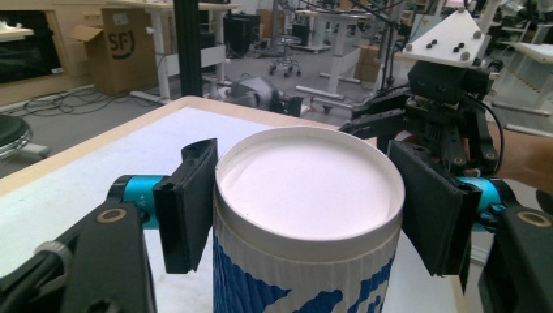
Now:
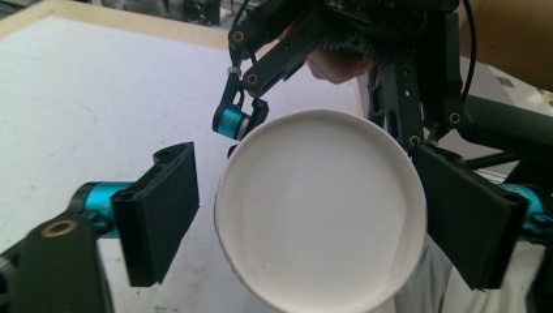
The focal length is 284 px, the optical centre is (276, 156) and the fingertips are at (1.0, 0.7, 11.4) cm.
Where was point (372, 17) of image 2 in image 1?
[430, 108]
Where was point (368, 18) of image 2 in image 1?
[427, 109]
